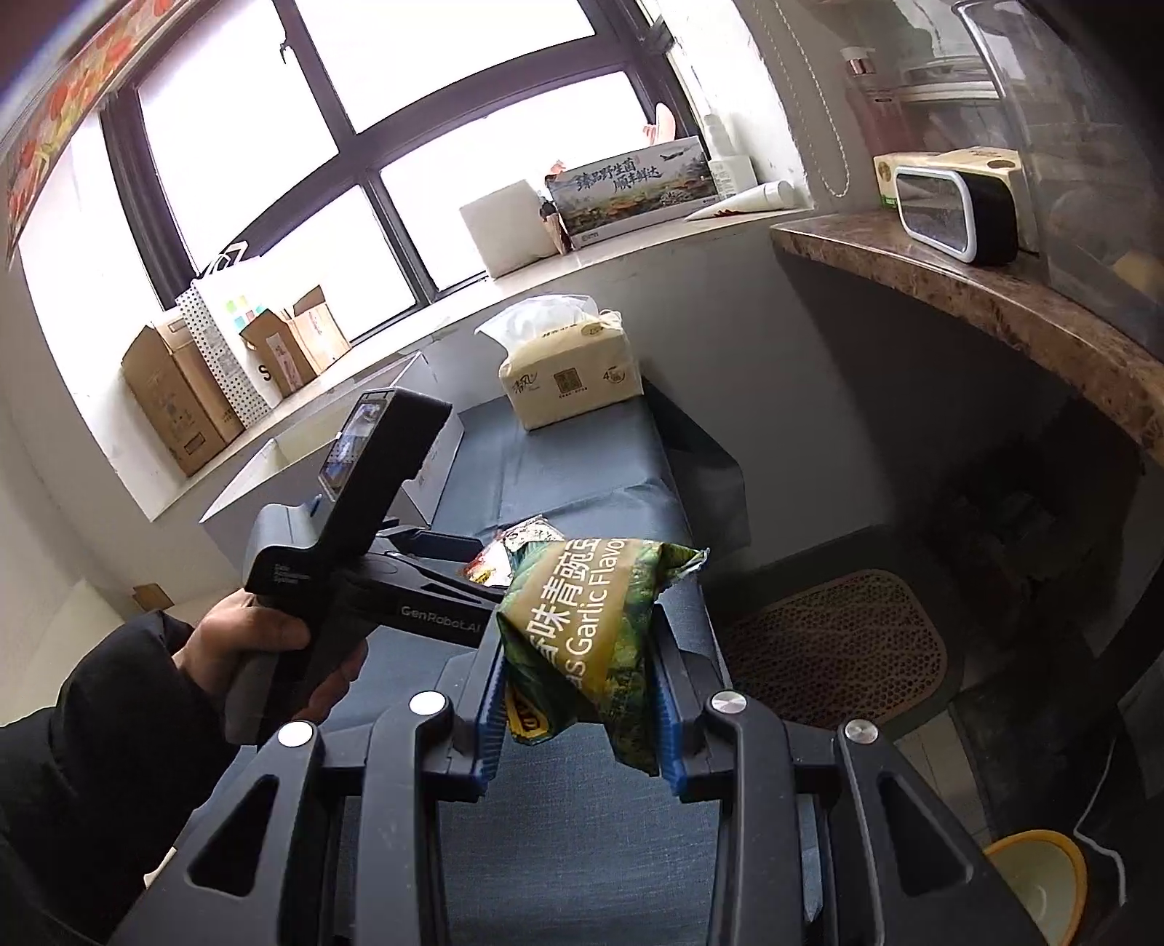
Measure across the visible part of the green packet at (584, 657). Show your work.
True size ≈ 4.7 cm
Edge pixels: (569, 726), (612, 538)
Size in pixels = √((612 - 569)² + (726 - 538)²) = 193 px
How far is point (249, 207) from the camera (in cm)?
81.5
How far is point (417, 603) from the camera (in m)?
0.180
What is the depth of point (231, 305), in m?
0.770
